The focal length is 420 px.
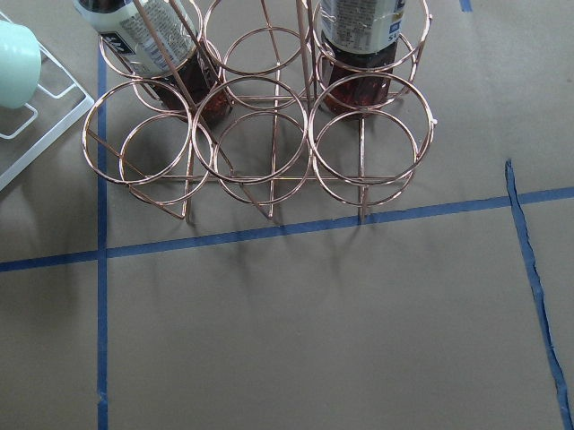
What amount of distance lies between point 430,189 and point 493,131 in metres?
0.085

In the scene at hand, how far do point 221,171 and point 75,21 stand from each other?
0.270 m

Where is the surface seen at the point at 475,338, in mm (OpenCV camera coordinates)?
(163, 105, 361)

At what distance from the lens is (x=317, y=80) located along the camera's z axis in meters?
0.379

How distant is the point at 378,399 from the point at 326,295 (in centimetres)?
9.9

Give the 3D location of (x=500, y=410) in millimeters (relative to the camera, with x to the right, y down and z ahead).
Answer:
(178, 161, 346)

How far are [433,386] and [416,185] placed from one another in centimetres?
18.0

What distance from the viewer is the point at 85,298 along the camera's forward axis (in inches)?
16.23

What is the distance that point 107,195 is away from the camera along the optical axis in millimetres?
435

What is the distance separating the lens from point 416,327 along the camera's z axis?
0.369 metres

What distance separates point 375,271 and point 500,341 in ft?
0.393

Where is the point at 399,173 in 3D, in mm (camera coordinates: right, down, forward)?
(108, -43, 403)

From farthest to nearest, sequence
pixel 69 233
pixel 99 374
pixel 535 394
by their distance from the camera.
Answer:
pixel 69 233 > pixel 99 374 > pixel 535 394

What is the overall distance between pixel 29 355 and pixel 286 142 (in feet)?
1.079

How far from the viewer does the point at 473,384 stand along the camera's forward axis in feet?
1.159

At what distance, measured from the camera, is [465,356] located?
359 millimetres

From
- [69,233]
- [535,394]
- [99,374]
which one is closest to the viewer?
[535,394]

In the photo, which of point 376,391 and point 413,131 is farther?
point 413,131

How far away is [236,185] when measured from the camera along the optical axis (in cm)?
42.1

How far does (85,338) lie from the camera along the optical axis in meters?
0.403

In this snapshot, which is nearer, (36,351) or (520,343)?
(520,343)

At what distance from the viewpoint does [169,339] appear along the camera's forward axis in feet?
1.290
